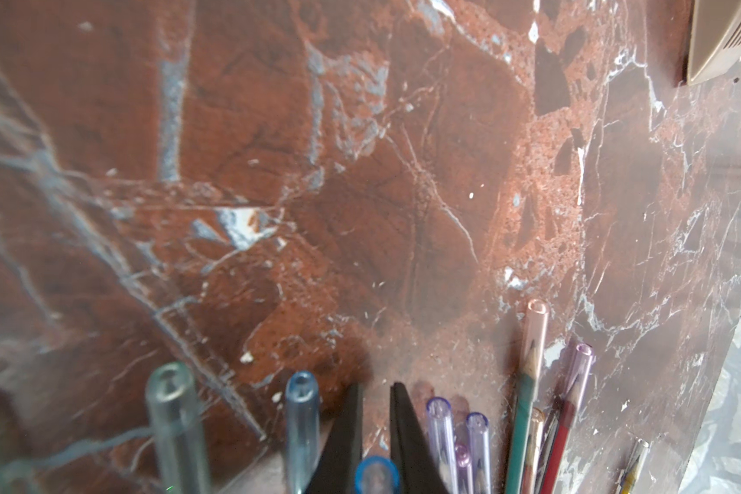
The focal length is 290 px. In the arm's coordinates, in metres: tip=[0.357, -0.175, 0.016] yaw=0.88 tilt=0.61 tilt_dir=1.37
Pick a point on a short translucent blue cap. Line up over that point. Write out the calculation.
Short translucent blue cap: pixel (377, 475)
Going straight down, the gripper lands at: (368, 389)
Error right in the image ~ -0.014 m, ignoring height (the point only appears right of the landing spot because of the viewpoint)
Error up in the image ~ 0.001 m
Image right, in the arm's axes = (cos(yaw), sin(yaw)) = (cos(0.88), sin(0.88)) = (0.637, 0.771)
Image up, in the arm's axes = (-sin(yaw), cos(yaw)) = (-0.771, 0.637)
Move = error right * image right + error up * image up = -0.014 * (0.637, 0.771) + 0.001 * (-0.771, 0.637) = (-0.010, -0.010) m
Target = tip + move = (0.357, -0.175) + (-0.010, -0.010) = (0.347, -0.185) m
Length of the move = sqrt((-0.010)**2 + (-0.010)**2) = 0.014 m
Already lined up (within 0.02 m)? 0.014 < 0.02, so yes
